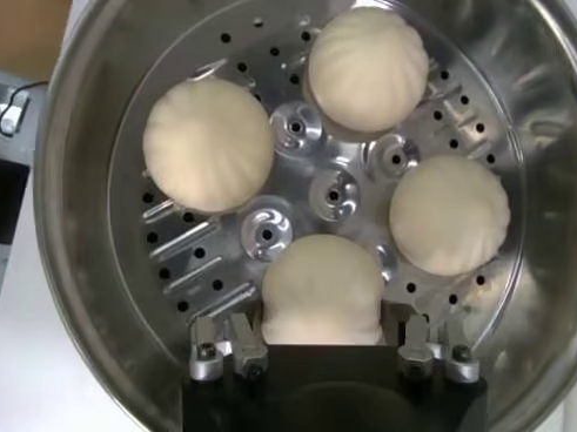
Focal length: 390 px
**Pick the nearer of the spot at (430, 411) and the spot at (334, 74).**
the spot at (430, 411)

**How far from the camera would you say the spot at (49, 414) is?**
359 mm

**Tell me if the spot at (58, 116) is farther away than the spot at (127, 98). (yes/no)**
no

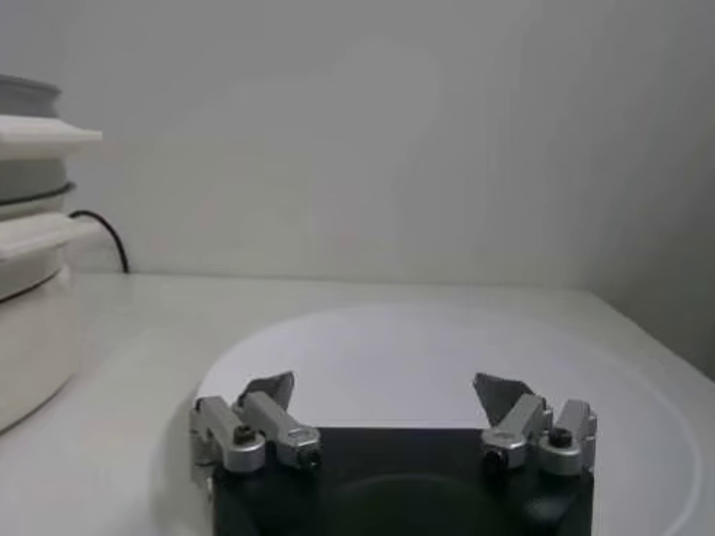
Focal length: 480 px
**Pick the nearer of the spot at (258, 63) and the spot at (340, 313).**
the spot at (340, 313)

**How far from the camera would you say the spot at (651, 289) is?**
653 mm

**Tell me if the spot at (481, 195) is farther away than the spot at (32, 359). (yes/no)**
yes

